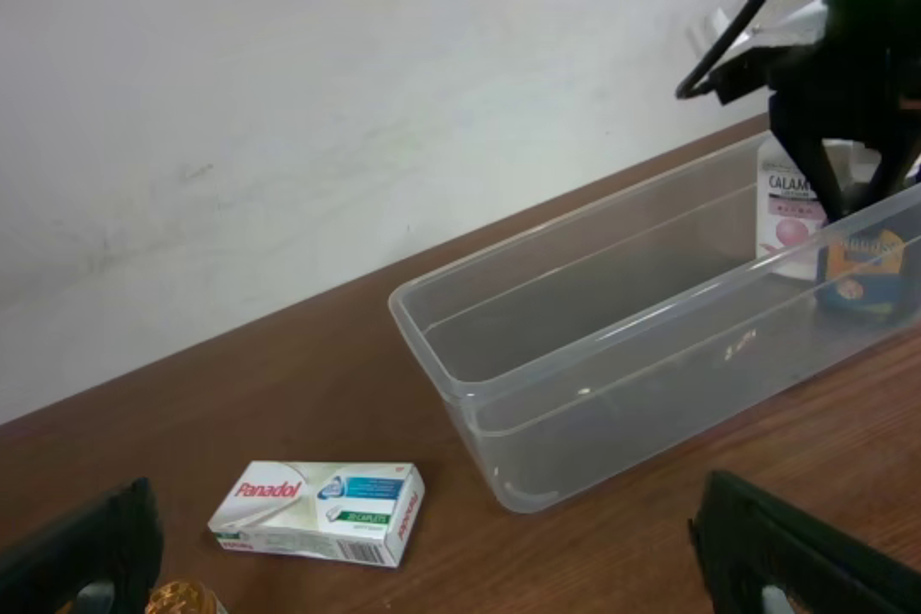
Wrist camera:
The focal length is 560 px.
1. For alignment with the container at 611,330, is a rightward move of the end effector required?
Yes
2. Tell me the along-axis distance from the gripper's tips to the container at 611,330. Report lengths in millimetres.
155mm
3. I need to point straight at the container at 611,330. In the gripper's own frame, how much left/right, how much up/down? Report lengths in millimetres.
Right: 82mm / down: 50mm
